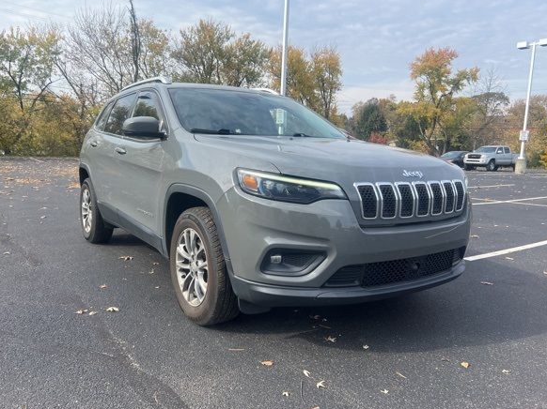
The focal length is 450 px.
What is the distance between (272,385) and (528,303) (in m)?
2.70

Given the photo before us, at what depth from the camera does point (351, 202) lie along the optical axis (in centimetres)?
270

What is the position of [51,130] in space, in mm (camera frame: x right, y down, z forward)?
(-14951, -4959, 30503)

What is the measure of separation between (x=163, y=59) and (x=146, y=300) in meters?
32.7

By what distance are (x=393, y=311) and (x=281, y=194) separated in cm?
163

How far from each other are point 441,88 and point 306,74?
1322cm

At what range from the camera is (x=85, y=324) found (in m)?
3.28

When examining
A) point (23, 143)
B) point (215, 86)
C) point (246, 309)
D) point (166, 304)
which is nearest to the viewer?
point (246, 309)

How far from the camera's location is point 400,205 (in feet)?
9.35

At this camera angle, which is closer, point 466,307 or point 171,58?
point 466,307

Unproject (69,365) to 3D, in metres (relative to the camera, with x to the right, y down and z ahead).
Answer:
(-1.22, 0.96, 2.69)

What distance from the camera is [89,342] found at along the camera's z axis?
298 cm

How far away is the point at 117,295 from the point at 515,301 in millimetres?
3491

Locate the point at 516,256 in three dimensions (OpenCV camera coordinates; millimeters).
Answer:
(3021, 649, 5670)

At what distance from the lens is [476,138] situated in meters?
52.9

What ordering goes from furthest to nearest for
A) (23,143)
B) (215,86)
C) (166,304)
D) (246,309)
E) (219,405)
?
(23,143), (215,86), (166,304), (246,309), (219,405)

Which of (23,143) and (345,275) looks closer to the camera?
(345,275)

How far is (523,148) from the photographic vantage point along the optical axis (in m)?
28.2

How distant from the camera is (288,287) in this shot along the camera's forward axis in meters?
2.70

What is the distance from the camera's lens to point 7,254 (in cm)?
502

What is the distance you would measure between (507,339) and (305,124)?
2505 millimetres

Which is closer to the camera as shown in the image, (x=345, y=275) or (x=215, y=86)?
(x=345, y=275)

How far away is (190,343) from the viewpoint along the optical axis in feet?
9.85
